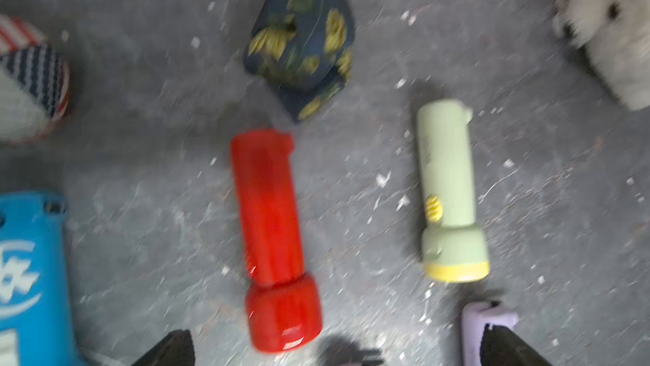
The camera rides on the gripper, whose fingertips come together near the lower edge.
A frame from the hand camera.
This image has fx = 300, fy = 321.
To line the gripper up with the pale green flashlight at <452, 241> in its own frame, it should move 78 mm right and 43 mm down.
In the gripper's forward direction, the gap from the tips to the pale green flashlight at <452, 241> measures 105 mm.
